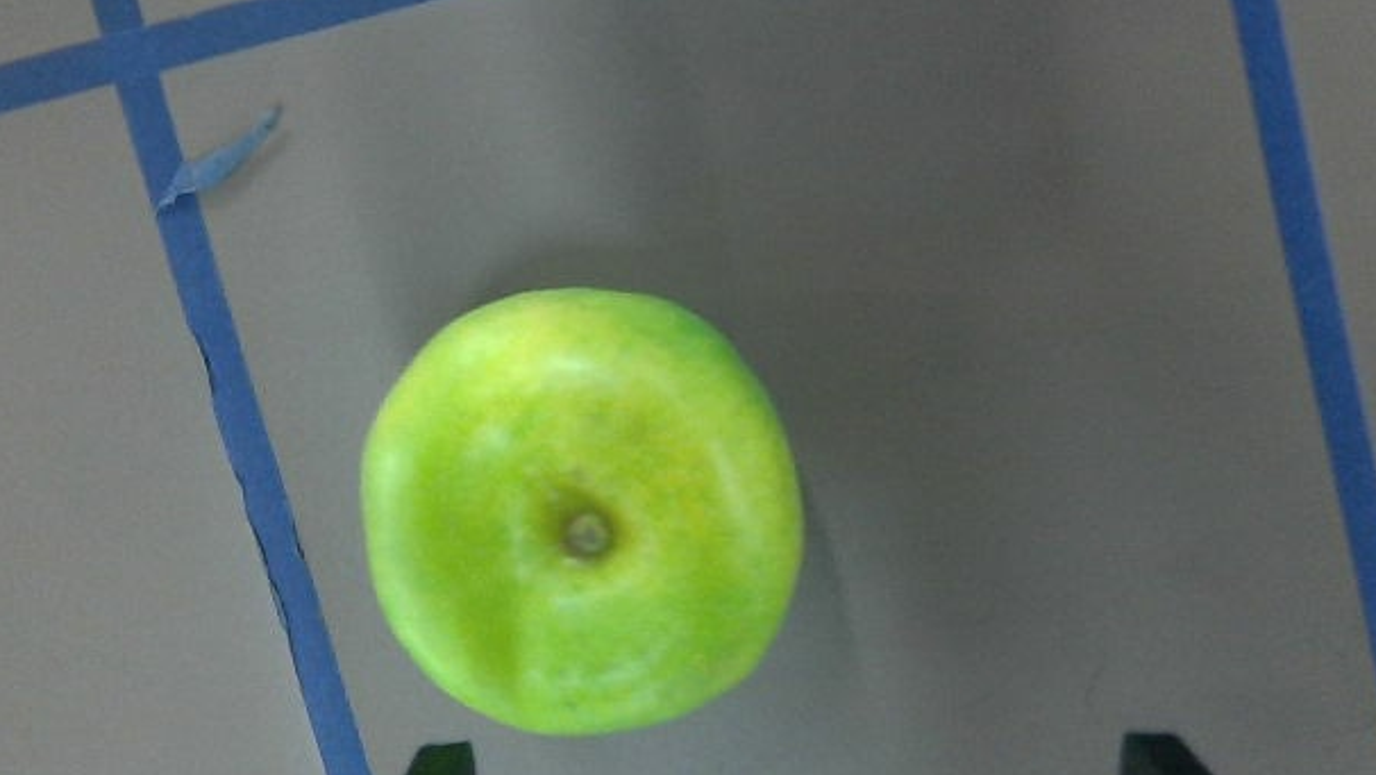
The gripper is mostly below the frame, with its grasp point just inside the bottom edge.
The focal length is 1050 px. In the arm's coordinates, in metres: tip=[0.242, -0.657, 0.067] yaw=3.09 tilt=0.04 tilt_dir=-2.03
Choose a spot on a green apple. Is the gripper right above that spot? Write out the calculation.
Green apple: pixel (580, 487)
Spot straight below the gripper: (762, 615)
Gap right in the image ≈ -0.033 m
Gap up in the image ≈ 0.039 m
Image right, in the arm's axes = (cos(yaw), sin(yaw)) = (cos(3.09), sin(3.09)) = (-0.999, 0.052)
Image up, in the arm's axes = (-sin(yaw), cos(yaw)) = (-0.052, -0.999)
Move = gap right × image right + gap up × image up = -0.033 × (-0.999, 0.052) + 0.039 × (-0.052, -0.999) = (0.031, -0.041) m
New position = tip + move = (0.242, -0.657) + (0.031, -0.041) = (0.273, -0.698) m
Length of the move = √(0.031² + (-0.041)²) = 0.051 m
Lined up (within 0.02 m)? 0.051 ≥ 0.02, so no
